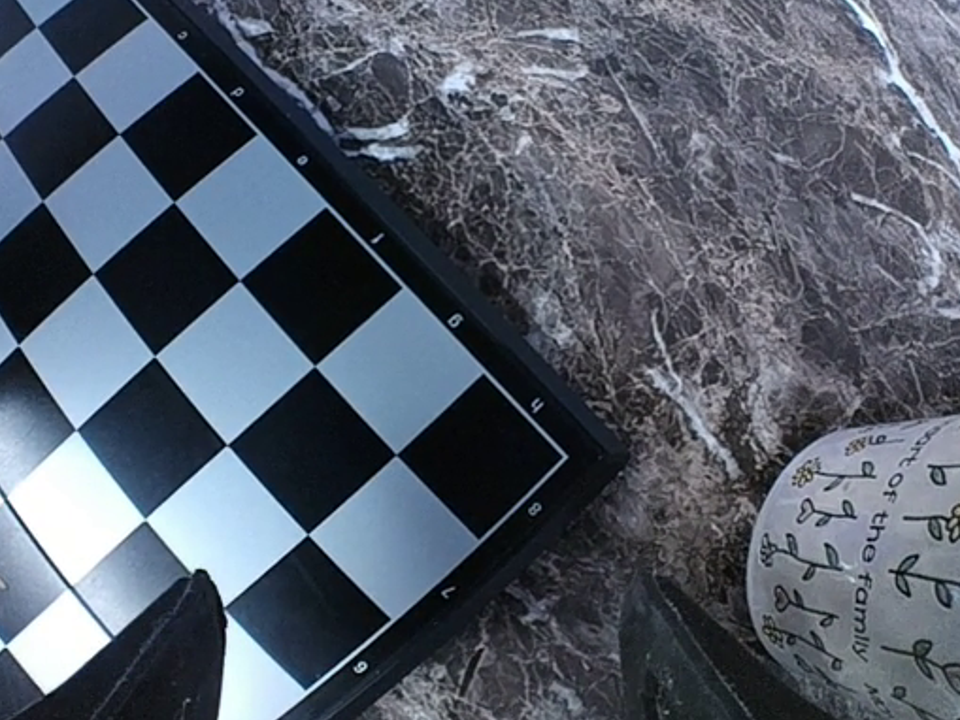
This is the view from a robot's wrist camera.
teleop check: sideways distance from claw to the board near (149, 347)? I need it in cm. Left: 7.5 centimeters
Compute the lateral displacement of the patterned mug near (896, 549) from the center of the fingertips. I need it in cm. Right: 10.8 centimeters
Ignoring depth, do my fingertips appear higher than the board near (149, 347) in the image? No
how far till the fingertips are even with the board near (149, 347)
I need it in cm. 8.1 centimeters
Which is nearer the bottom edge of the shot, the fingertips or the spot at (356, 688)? The spot at (356, 688)
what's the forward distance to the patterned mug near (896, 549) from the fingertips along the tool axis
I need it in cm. 1.3 centimeters
